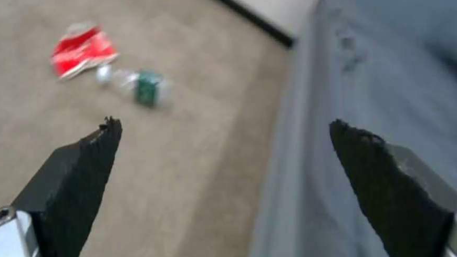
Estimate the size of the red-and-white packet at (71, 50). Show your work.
Real size ≈ 15.7 cm
Opposite edges: (52, 59), (106, 37)
Apparent size = √((106 - 52)² + (59 - 37)²) = 58 px
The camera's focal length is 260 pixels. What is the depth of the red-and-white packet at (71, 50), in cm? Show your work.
Depth = focal length · real size / apparent size = 260 · 15.7 / 58 = 70.4 cm
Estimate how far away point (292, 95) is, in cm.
59.5
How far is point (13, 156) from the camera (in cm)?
46.3
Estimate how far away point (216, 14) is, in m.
1.199
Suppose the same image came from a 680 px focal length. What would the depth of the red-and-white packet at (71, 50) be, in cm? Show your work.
Depth = focal length · real size / apparent size = 680 · 15.7 / 58 = 184.1 cm
